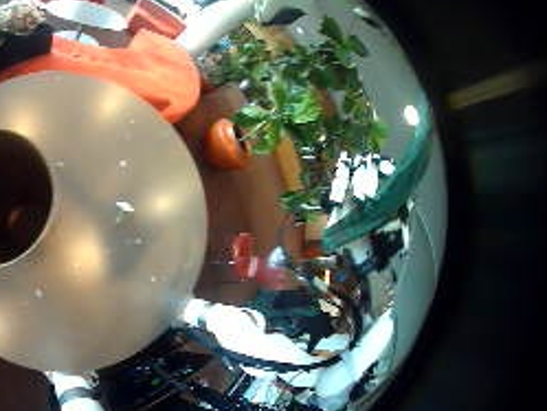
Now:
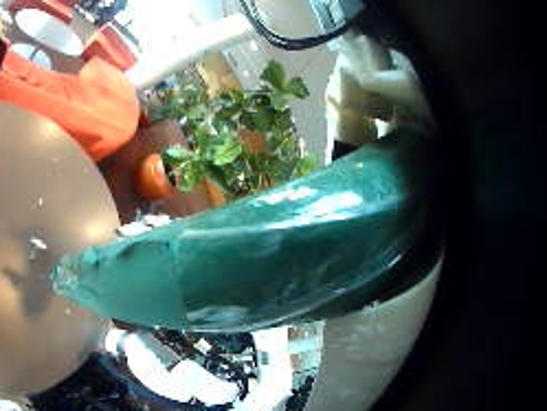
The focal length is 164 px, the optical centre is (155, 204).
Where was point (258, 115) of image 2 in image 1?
[326, 72]
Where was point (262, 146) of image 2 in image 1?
[334, 107]
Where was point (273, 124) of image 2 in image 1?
[343, 82]
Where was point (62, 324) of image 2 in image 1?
[146, 292]
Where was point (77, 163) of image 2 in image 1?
[156, 126]
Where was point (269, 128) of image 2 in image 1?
[339, 87]
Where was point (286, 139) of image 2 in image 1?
[358, 100]
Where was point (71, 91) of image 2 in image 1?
[127, 61]
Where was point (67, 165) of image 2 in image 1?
[145, 127]
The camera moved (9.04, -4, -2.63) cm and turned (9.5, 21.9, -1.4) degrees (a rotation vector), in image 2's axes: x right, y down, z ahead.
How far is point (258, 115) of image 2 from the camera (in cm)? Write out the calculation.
Match in image 1: (326, 72)
Lens distortion: too large to triangulate
Estimated depth ≈ 128.8 cm
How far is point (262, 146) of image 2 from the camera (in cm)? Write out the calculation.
Match in image 1: (334, 107)
Lens distortion: too large to triangulate
Estimated depth ≈ 405.7 cm
